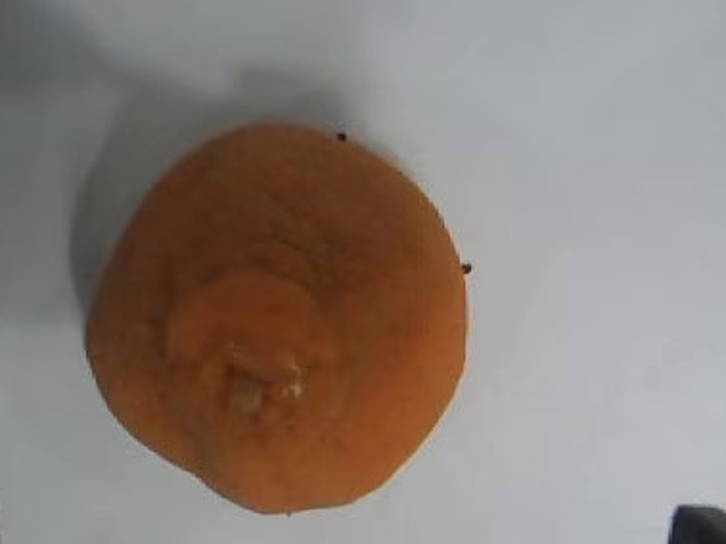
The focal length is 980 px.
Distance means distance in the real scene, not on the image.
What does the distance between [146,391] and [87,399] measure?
5.7 cm

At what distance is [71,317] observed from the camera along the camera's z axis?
254 millimetres

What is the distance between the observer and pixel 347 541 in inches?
10.03

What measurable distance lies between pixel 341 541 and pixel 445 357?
65 millimetres

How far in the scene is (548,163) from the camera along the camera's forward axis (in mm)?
250

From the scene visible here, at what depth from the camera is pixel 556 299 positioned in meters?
0.25

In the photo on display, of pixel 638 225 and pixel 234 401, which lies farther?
pixel 638 225

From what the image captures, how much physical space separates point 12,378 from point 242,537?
73 millimetres

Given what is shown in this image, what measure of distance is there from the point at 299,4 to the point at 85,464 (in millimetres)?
131

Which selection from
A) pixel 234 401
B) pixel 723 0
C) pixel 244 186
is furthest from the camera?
pixel 723 0

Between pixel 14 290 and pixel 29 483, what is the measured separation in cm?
5.1

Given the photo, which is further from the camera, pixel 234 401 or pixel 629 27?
pixel 629 27

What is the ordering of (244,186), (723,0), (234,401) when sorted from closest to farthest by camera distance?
(234,401), (244,186), (723,0)

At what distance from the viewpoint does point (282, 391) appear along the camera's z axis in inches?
7.09

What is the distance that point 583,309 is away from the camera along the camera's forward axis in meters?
0.25

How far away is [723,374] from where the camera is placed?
251 millimetres

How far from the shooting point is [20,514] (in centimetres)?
25.7

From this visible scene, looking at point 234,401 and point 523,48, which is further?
point 523,48

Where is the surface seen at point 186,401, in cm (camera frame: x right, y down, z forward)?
(-3.4, 2.5, 19.0)

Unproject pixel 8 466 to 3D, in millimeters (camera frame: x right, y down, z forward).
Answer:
(-93, 51, 256)

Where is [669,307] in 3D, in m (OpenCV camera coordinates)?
(0.077, 0.009, 0.250)

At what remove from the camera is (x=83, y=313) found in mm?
253
